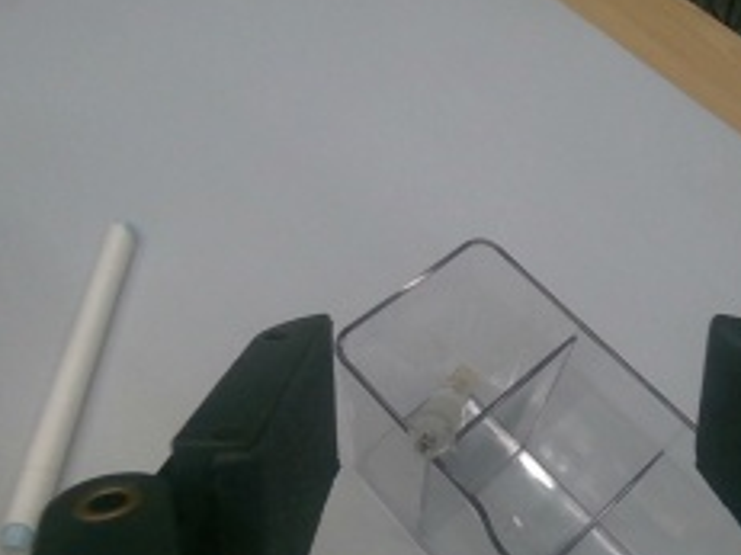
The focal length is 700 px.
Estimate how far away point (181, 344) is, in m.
0.305
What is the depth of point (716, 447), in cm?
9.6
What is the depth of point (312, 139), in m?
0.372
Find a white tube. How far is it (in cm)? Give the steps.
Location: (52, 437)
Edges: (15, 547), (126, 225)
Apparent size = √((126 − 15)² + (547 − 225)²) = 341 px
Physical size ≈ 14.5 cm
Distance from the camera = focal length × physical size ÷ apparent size = 700 × 14.5 ÷ 341 = 29.8 cm
